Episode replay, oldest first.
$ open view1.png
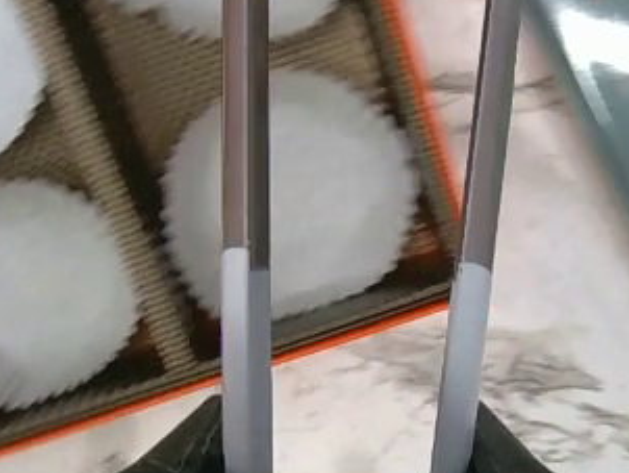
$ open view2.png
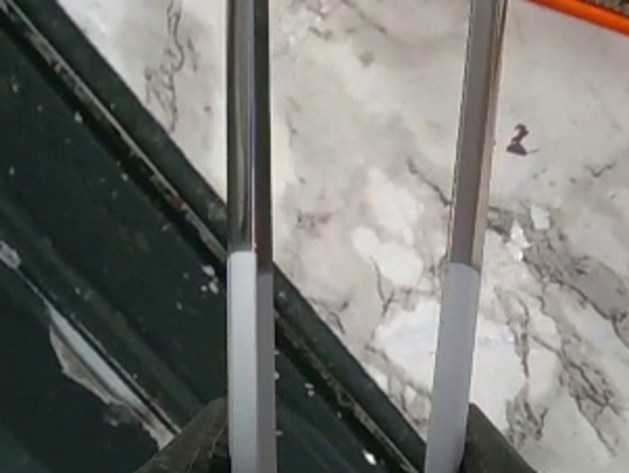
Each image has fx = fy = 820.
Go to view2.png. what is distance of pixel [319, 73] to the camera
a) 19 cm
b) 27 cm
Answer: b
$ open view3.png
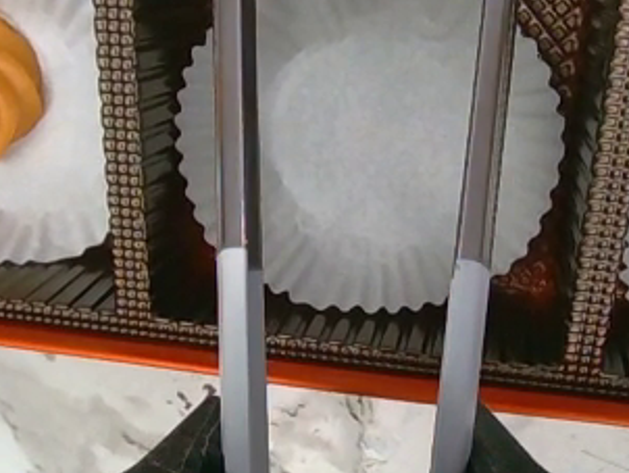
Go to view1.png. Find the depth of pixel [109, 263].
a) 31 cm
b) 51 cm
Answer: a
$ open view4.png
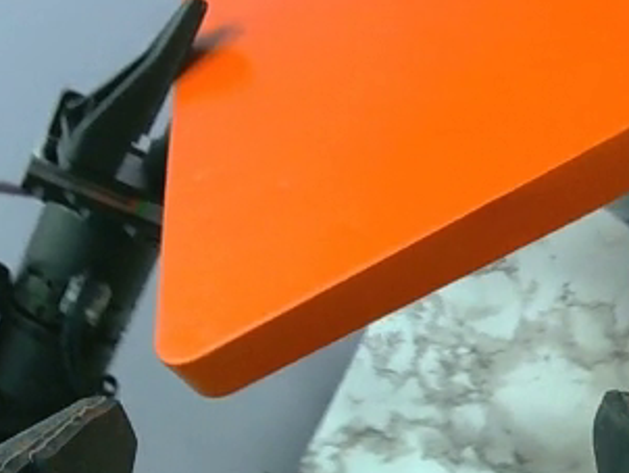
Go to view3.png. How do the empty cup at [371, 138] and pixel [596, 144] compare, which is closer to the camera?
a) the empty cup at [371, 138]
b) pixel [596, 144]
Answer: b
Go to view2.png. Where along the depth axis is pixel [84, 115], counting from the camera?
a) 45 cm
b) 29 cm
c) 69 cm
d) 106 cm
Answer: b
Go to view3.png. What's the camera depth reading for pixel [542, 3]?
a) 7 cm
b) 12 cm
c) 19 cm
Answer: c
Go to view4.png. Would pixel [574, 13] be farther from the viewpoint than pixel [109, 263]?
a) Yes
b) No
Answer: b
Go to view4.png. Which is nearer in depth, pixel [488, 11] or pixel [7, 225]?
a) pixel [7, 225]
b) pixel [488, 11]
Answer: b
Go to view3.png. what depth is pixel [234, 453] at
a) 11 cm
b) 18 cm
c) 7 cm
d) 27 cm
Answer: a
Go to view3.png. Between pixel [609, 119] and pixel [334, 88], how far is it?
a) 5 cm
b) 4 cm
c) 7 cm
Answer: c
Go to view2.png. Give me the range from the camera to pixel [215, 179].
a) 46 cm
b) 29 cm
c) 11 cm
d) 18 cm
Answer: b
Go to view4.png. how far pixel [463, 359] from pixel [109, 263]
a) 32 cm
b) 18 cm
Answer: a
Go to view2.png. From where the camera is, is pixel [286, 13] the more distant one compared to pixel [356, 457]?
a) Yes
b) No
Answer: b
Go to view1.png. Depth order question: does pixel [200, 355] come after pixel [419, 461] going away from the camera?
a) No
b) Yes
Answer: a
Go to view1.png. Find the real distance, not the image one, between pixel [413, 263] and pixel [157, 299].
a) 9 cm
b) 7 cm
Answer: a
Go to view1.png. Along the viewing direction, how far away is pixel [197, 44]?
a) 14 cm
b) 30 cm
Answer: b
